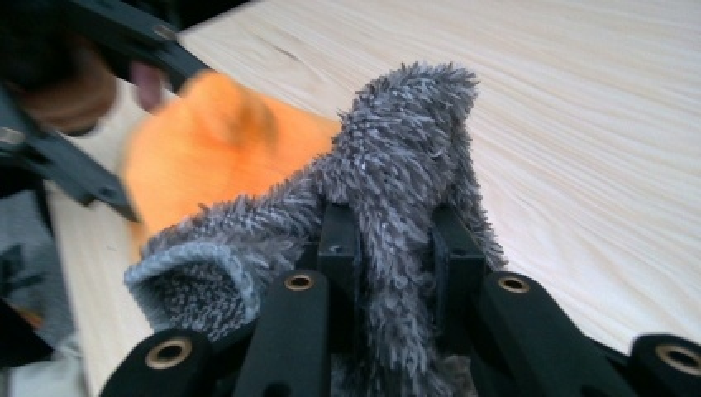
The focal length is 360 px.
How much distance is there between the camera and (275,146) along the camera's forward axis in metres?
0.131

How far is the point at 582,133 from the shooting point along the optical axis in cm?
25.3

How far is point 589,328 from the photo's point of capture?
0.559 feet

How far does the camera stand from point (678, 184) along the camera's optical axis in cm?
21.4

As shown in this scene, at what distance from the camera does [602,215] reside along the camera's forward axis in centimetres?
20.8

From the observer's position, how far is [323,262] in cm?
7.2

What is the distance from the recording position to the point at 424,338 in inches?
2.98

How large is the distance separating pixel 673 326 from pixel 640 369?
159 mm

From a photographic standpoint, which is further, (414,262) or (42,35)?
(42,35)

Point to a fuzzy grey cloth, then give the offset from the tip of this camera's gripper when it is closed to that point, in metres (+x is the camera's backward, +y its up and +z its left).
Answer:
(397, 181), offset (0.027, 0.011, -0.002)

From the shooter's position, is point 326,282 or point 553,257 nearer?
point 326,282

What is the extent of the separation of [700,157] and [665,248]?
8.1 centimetres

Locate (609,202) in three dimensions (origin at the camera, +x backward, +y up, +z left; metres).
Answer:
(-0.213, -0.003, -0.155)

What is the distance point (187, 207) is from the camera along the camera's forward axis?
0.122 metres

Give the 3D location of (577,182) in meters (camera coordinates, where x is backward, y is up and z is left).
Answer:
(-0.226, 0.010, -0.144)

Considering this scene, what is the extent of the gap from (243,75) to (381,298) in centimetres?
36.4

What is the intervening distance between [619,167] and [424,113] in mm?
207

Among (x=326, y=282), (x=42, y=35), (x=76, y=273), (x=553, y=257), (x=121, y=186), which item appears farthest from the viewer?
(x=76, y=273)
